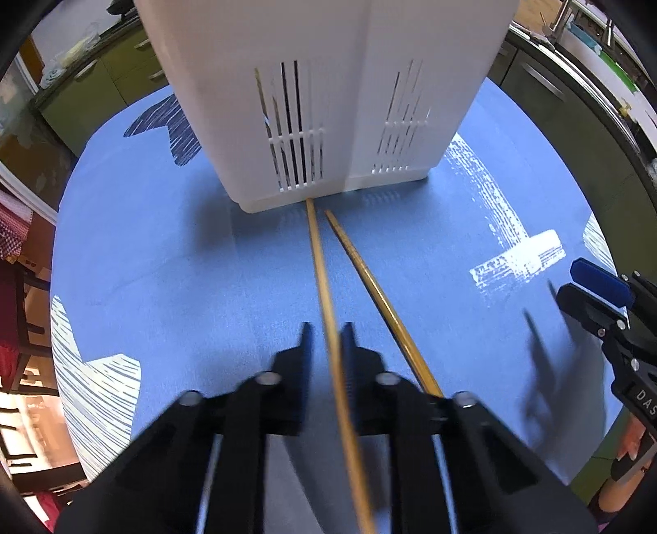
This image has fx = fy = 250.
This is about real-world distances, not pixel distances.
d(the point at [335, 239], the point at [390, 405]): 10 centimeters
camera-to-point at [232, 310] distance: 13 centimeters
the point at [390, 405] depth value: 7 centimeters
